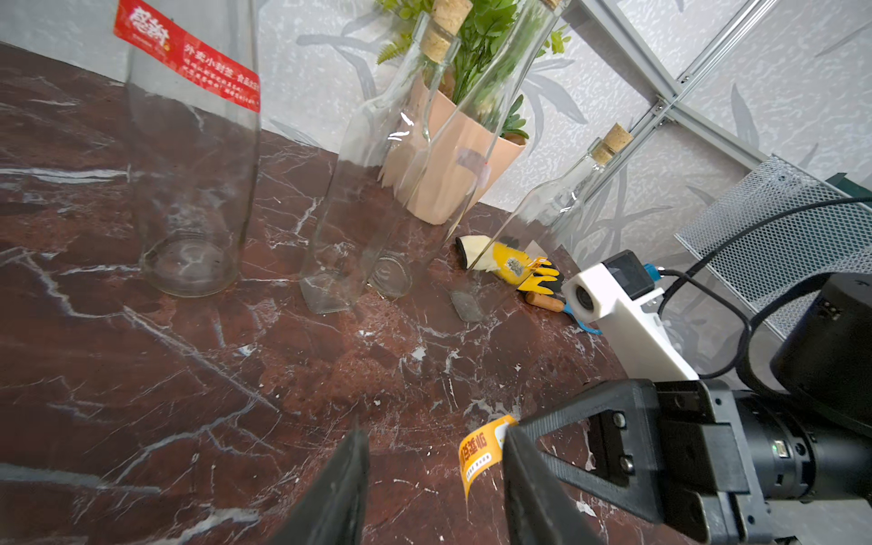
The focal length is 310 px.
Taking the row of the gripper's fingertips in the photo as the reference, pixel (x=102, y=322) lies above it.
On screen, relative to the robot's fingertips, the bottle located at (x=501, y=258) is higher.
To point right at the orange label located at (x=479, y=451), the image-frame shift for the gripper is down.
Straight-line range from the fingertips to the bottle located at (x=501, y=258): 30 cm.
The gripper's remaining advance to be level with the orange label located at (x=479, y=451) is 5 cm.
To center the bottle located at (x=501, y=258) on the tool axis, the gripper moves 8 cm to the right and 7 cm down.
